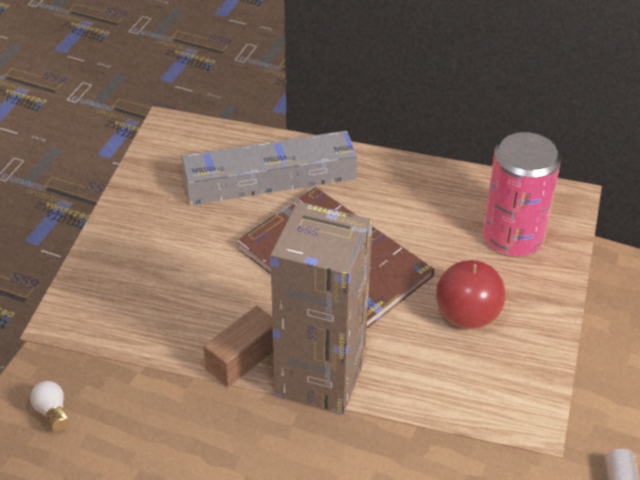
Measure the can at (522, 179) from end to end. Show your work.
Actual span: about 13.1 cm
Edge pixels: (508, 254), (532, 133)
Apparent span = sqrt((532 - 508)^2 + (254 - 133)^2) = 123 px
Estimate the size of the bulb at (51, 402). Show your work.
Actual span: about 4.7 cm
Edge pixels: (36, 385), (68, 421)
Apparent span = sqrt((68 - 36)^2 + (421 - 385)^2) = 48 px
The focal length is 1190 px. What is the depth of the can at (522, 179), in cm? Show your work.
Distance = focal length * actual span / apparent span = 1190 * 13.1 / 123 = 126.7 cm
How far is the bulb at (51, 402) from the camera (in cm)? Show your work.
Distance = focal length * actual span / apparent span = 1190 * 4.7 / 48 = 116.5 cm
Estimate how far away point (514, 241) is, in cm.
123.8
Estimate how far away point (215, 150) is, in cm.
132.2
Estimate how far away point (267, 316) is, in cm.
114.8
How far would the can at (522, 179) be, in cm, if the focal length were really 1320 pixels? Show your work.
Distance = focal length * actual span / apparent span = 1320 * 13.1 / 123 = 140.6 cm
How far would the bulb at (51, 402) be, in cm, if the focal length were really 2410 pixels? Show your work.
Distance = focal length * actual span / apparent span = 2410 * 4.7 / 48 = 236.0 cm
